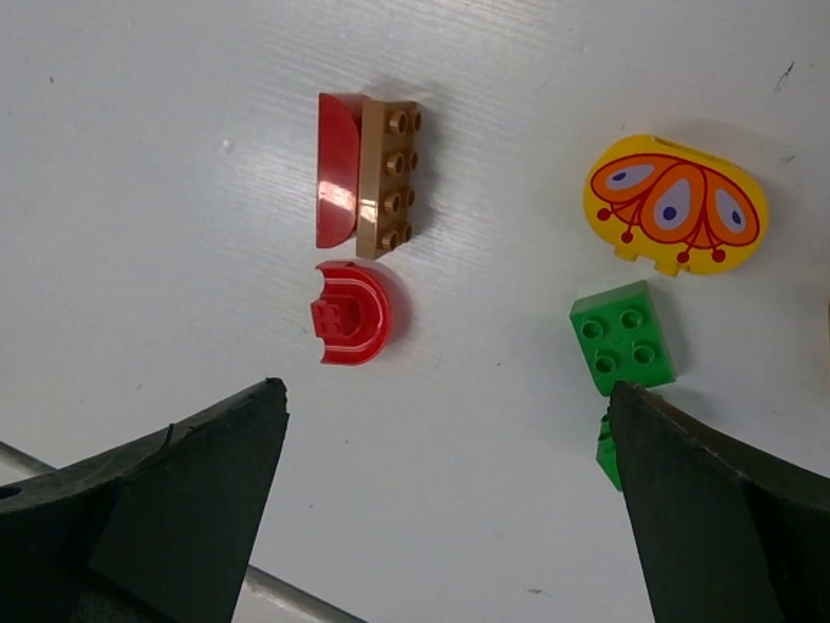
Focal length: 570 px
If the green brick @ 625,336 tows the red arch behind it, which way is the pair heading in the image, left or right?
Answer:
right
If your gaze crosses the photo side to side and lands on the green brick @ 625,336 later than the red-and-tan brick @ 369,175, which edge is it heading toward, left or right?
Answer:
right
